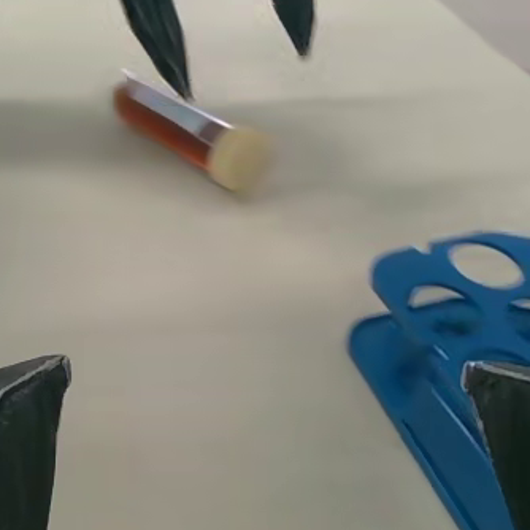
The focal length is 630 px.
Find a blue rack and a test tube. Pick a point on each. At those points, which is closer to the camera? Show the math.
Blue rack: pixel (445, 326), depth ≈ 23.0 cm
Test tube: pixel (234, 154), depth ≈ 32.4 cm
Depths: 23.0 < 32.4
Closer: blue rack
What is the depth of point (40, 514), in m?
0.08
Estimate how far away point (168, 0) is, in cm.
26.7
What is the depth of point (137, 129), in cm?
37.8
